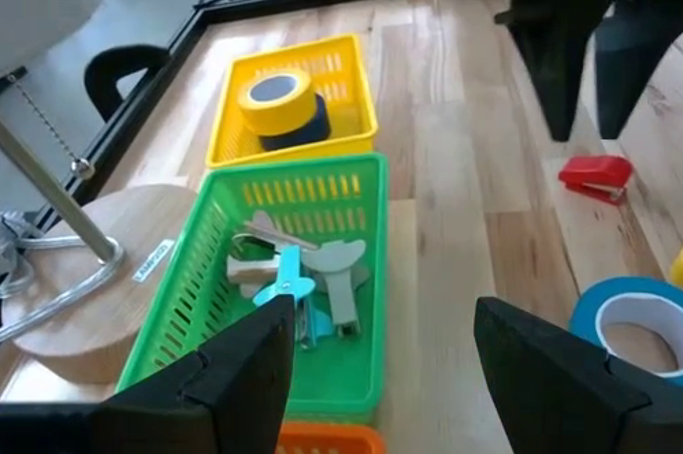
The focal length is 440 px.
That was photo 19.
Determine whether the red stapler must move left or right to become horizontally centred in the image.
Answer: left
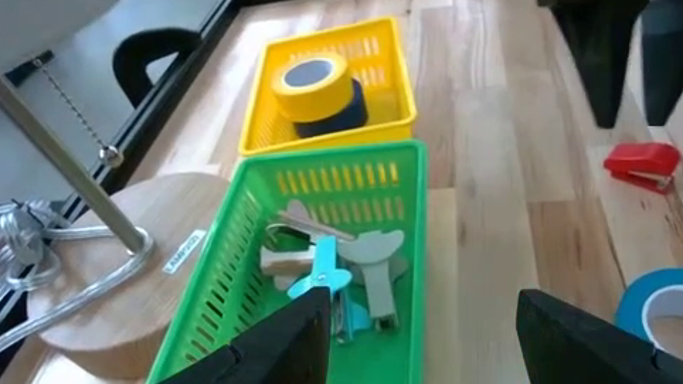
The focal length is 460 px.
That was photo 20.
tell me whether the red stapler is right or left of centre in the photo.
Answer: right
